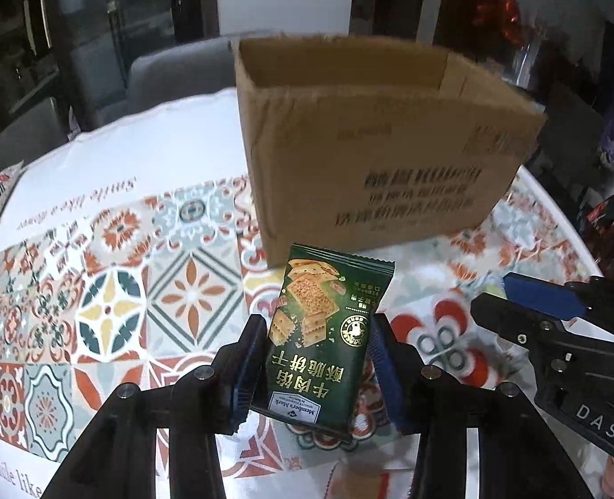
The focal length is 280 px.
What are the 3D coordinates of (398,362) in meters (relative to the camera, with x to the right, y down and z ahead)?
(0.031, 0.038, 0.084)

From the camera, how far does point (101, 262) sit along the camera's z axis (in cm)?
23.1

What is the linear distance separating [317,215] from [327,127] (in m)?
0.066

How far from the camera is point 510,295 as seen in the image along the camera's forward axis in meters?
0.131

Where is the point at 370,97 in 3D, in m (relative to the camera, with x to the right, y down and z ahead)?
(0.030, -0.072, 0.113)

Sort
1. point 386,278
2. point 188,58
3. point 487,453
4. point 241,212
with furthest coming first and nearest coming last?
1. point 188,58
2. point 241,212
3. point 386,278
4. point 487,453

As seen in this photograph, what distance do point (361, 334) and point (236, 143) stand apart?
0.321 meters

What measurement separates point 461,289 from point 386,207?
11.1cm

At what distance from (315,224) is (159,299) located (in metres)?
0.147

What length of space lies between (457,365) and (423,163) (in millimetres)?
155

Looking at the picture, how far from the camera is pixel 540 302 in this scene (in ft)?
0.365

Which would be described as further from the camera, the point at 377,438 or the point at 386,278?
the point at 377,438

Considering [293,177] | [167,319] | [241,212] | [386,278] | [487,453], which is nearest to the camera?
[487,453]

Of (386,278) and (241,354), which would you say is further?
(386,278)

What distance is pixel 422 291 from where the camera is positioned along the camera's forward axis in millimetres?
219

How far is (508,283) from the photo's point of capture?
13.4cm

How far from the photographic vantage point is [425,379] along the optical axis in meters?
0.072

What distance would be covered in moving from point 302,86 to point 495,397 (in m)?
0.273

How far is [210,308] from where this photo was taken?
208 mm

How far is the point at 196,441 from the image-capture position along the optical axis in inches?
1.91

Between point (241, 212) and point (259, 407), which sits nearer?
point (259, 407)

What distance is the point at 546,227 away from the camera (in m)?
0.271

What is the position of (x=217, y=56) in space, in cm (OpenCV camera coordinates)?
(-19.0, -40.4, 44.9)
